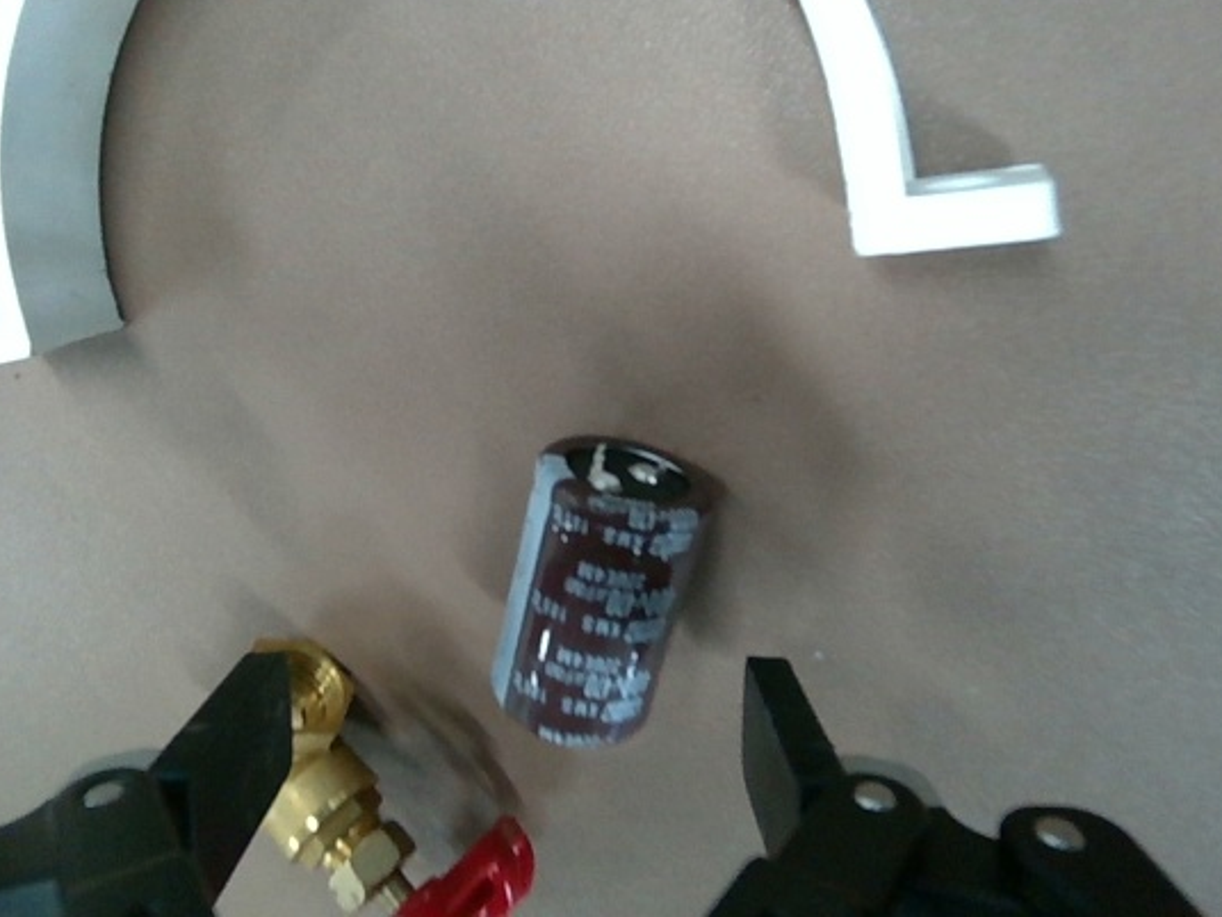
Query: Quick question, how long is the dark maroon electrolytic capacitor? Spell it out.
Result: Five centimetres
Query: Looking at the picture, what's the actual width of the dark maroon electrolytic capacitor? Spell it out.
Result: Three centimetres
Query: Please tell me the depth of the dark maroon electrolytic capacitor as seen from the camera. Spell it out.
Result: Fourteen centimetres
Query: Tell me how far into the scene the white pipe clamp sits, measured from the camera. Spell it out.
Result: Sixteen centimetres
